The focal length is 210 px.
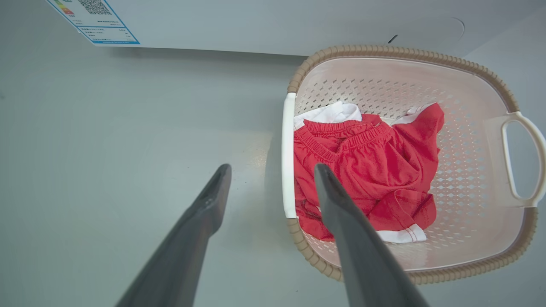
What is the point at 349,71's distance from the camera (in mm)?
234

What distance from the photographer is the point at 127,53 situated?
32.0 cm

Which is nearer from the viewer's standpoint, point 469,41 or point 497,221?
point 497,221

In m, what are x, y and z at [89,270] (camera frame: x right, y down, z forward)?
(-0.256, 0.151, 0.279)

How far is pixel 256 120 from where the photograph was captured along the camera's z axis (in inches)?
13.30

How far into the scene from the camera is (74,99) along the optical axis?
0.989 feet

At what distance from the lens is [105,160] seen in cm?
30.0

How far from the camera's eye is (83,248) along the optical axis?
0.281m

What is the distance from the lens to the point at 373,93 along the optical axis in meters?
0.283

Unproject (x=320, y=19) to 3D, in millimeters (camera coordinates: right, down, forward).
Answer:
(59, -179, 257)

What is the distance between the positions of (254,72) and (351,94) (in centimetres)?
16.1

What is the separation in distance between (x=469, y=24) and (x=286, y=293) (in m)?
0.444

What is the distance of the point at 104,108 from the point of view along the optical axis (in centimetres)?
30.7

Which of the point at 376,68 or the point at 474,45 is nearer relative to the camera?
the point at 376,68

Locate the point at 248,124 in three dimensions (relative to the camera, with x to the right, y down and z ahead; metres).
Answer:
(-0.039, -0.061, 0.336)

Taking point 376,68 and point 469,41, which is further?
point 469,41

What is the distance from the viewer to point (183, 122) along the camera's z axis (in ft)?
1.058

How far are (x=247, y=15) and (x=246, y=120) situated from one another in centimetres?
14.0

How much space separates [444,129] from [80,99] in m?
0.549

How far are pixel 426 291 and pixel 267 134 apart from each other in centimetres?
35.6

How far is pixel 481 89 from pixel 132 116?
0.475 metres
